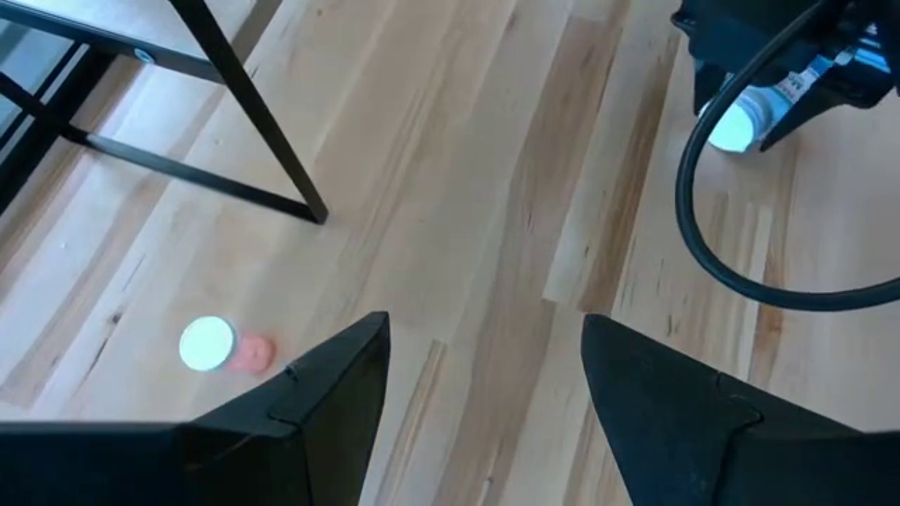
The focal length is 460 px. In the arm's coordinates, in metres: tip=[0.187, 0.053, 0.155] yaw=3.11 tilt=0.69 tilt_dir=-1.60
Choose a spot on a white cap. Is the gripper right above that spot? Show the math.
White cap: pixel (207, 345)
Going straight down, the gripper lands at: (472, 385)
Offset right in the picture ~ -0.131 m
Offset up in the picture ~ 0.015 m
Picture right, in the arm's axes = (cos(yaw), sin(yaw)) = (cos(3.11), sin(3.11)) = (-1.000, 0.032)
Picture up, in the arm's axes = (-sin(yaw), cos(yaw)) = (-0.032, -1.000)
Move = offset right * picture right + offset up * picture up = -0.131 * (-1.000, 0.032) + 0.015 * (-0.032, -1.000) = (0.131, -0.019) m
Target = tip + move = (0.187, 0.053) + (0.131, -0.019) = (0.318, 0.034) m
Length of the move = sqrt(0.131**2 + (-0.019)**2) = 0.132 m
Lined up (within 0.02 m)? 0.132 >= 0.02, so no
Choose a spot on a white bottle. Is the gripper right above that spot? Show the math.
White bottle: pixel (764, 104)
Going straight down, the gripper lands at: (472, 385)
Offset right in the picture ~ 0.174 m
Offset up in the picture ~ 0.157 m
Picture right, in the arm's axes = (cos(yaw), sin(yaw)) = (cos(3.11), sin(3.11)) = (-1.000, 0.032)
Picture up, in the arm's axes = (-sin(yaw), cos(yaw)) = (-0.032, -1.000)
Move = offset right * picture right + offset up * picture up = 0.174 * (-1.000, 0.032) + 0.157 * (-0.032, -1.000) = (-0.179, -0.151) m
Target = tip + move = (0.187, 0.053) + (-0.179, -0.151) = (0.008, -0.098) m
Length of the move = sqrt((-0.179)**2 + (-0.151)**2) = 0.234 m
Lined up (within 0.02 m)? 0.234 >= 0.02, so no
